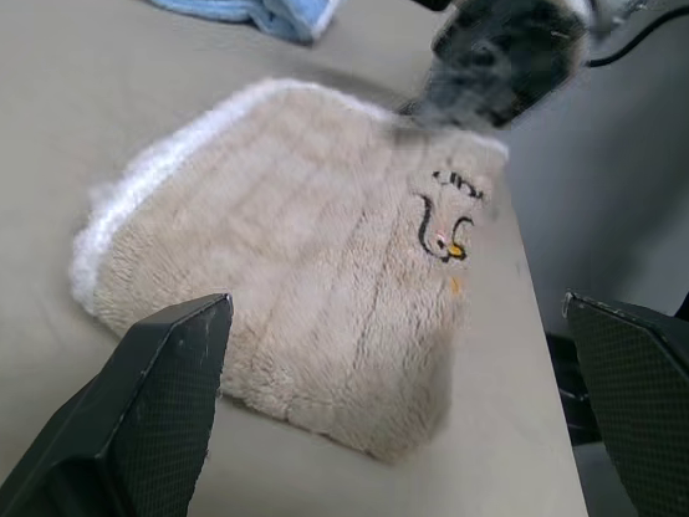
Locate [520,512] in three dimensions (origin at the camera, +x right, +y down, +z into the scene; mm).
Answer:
(49, 71, 133)

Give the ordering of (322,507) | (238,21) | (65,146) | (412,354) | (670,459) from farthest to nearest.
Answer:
(238,21), (65,146), (412,354), (322,507), (670,459)

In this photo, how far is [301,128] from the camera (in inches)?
9.12

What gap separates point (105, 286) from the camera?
0.144 meters

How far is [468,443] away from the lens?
0.475 feet

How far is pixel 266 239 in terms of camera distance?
163 mm

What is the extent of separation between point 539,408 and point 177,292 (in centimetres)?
12.2

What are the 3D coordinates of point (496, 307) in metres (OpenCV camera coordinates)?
(0.059, 0.019, 0.190)

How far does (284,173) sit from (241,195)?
2.8 cm

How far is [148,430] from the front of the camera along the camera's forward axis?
2.53 inches

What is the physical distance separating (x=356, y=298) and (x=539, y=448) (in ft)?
0.244

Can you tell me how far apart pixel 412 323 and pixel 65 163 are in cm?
15.4

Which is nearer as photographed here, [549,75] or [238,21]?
[549,75]

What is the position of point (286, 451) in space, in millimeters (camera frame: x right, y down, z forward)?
(-15, 50, 125)

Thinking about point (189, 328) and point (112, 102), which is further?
point (112, 102)

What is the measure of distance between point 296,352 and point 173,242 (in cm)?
5.1

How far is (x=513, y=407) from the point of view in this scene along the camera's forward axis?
15.9 centimetres

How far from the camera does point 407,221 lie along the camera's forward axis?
0.657 ft

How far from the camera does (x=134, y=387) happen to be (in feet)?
0.207

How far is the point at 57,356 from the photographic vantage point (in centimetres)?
13.8

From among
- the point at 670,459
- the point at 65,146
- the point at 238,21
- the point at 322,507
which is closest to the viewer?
the point at 670,459

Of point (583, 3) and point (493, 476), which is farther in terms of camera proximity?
point (583, 3)

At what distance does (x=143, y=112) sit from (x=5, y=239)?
102 mm
